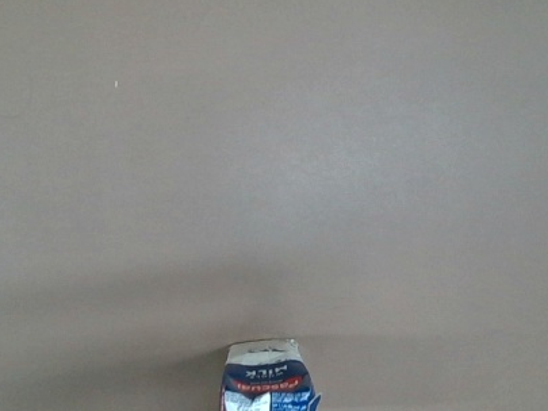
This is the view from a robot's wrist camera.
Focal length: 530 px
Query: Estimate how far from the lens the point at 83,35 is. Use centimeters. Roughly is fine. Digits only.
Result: 57
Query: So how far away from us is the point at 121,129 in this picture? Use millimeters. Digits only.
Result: 571
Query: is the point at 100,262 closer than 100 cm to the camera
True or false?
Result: True.
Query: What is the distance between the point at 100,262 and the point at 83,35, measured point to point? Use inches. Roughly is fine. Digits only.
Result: 10
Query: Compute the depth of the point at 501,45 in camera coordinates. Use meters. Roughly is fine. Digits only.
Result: 0.58
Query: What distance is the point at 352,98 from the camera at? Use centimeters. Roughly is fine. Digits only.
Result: 57
